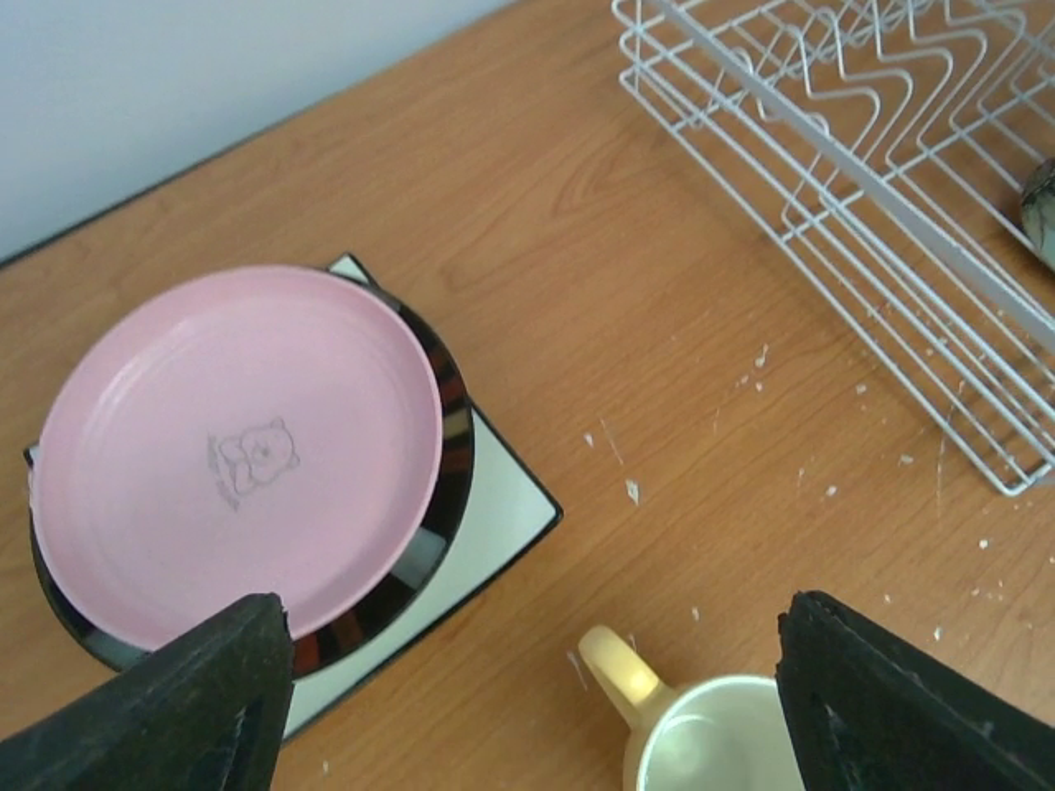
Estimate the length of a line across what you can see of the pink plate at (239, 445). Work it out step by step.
True span ≈ 19.8 cm
Edges: (35, 471), (440, 439)
Span in the image = √((440 − 35)² + (471 − 439)²) = 406 px
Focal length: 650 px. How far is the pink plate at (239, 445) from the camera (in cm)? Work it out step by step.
Depth = focal length × true span ÷ span in the image = 650 × 19.8 ÷ 406 = 31.7 cm
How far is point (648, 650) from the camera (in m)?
0.325
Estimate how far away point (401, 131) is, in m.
0.480
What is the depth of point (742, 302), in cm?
40.6
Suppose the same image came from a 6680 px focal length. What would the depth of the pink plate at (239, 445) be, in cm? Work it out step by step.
Depth = focal length × true span ÷ span in the image = 6680 × 19.8 ÷ 406 = 325.8 cm
